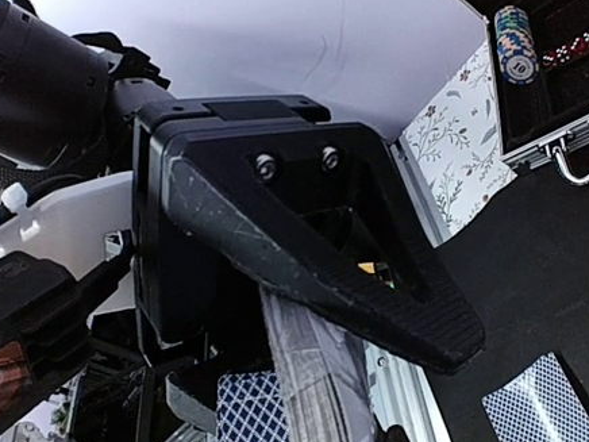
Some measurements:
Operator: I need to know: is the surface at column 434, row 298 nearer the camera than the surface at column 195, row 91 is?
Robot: yes
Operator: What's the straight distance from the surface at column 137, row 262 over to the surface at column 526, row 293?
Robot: 0.30 m
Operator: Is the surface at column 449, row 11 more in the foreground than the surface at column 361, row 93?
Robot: yes
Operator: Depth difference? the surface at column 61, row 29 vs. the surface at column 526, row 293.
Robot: 0.20 m
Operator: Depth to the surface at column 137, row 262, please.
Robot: 0.14 m
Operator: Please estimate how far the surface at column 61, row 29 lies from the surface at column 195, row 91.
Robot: 0.21 m
